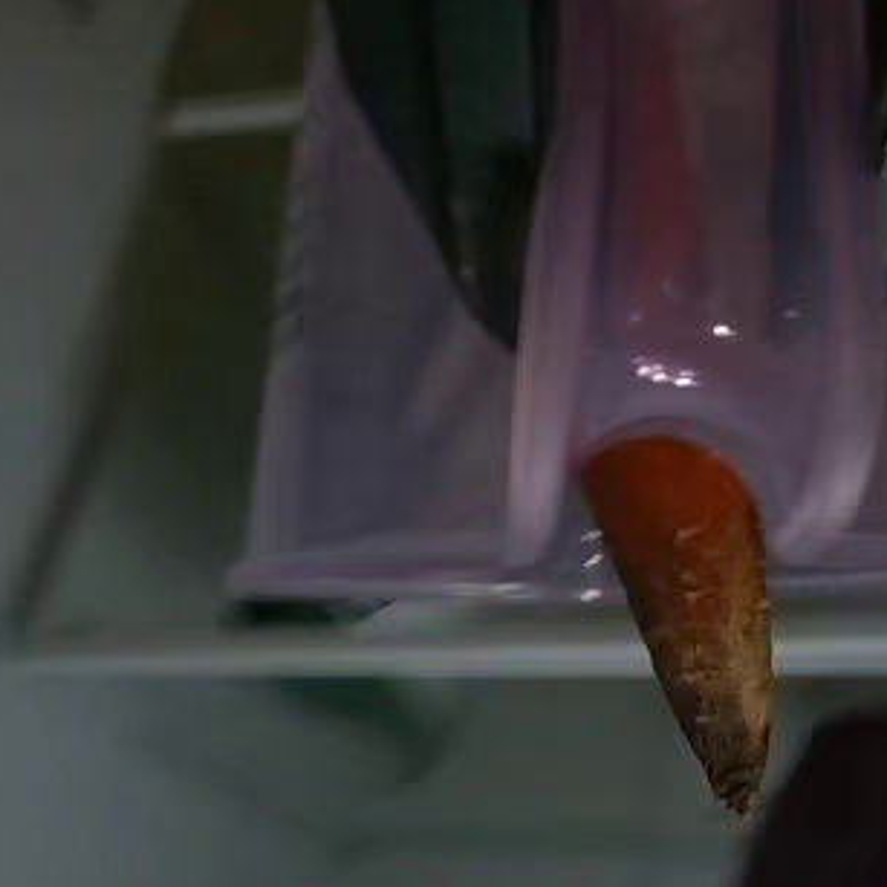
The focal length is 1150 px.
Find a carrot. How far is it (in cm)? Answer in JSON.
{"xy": [686, 587], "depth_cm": 7.0}
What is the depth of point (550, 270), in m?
0.072
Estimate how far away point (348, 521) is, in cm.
11.0
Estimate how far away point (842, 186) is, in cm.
7.4
